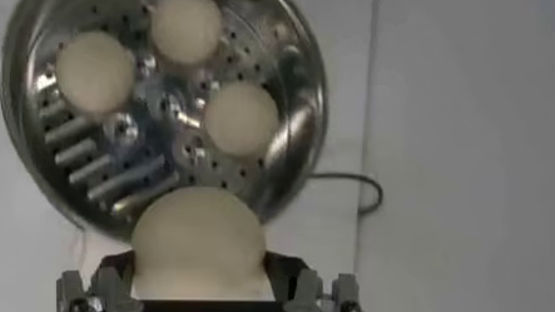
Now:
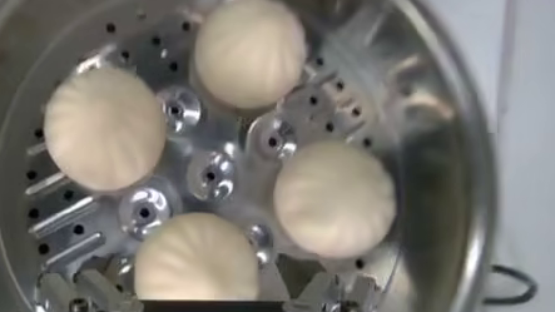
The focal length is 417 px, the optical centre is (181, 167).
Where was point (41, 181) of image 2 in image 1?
[53, 107]
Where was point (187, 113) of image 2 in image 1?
[147, 66]
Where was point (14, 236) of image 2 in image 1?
[37, 141]
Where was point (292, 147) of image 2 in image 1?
[217, 86]
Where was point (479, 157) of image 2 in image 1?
[319, 83]
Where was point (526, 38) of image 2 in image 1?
[387, 29]
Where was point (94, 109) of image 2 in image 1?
[90, 56]
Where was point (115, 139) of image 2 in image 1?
[104, 76]
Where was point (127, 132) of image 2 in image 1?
[111, 71]
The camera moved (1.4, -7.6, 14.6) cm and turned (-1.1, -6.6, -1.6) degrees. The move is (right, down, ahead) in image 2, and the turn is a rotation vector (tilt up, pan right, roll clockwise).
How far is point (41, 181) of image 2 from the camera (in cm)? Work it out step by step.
Match in image 1: (53, 107)
Lens distortion: small
Without the rotation = (53, 107) rotated by (1.1, 6.6, 1.6) degrees = (105, 98)
Disparity in y = 98 - 181 = -83 px
Pixels from centre = 98 - 167 = -69 px
Depth = (focal length × move down - pixels from centre × move ahead) / disparity = (417 × (-7.6) - (-69) × 14.6) / (-83) = (-3169.2 - (-1007.4)) / (-83) = -2161.8 / (-83) = 26.0 cm
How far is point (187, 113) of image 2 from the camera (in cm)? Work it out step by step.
Match in image 1: (147, 66)
Lens distortion: small
Without the rotation = (147, 66) rotated by (1.1, 6.6, 1.6) degrees = (198, 57)
Disparity in y = 57 - 113 = -56 px
Pixels from centre = 57 - 167 = -110 px
Depth = (focal length × move down - pixels from centre × move ahead) / disparity = (417 × (-7.6) - (-110) × 14.6) / (-56) = (-3169.2 - (-1606)) / (-56) = -1563.2 / (-56) = 27.9 cm
